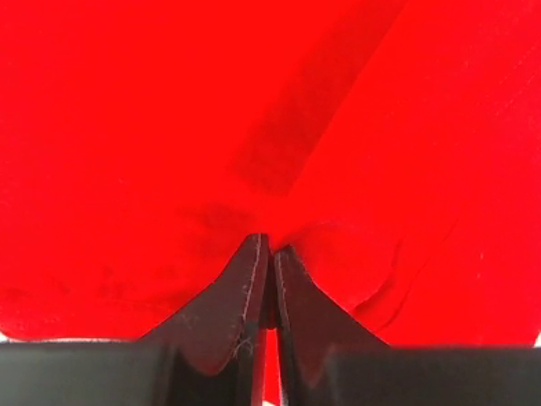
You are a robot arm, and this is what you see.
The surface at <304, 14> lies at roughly 16.7 centimeters from the camera.
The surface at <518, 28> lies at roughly 15.7 centimeters from the camera.
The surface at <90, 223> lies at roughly 20.6 centimeters from the camera.
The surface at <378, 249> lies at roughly 19.2 centimeters from the camera.
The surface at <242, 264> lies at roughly 11.9 centimeters from the camera.
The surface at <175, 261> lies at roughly 21.0 centimeters from the camera.
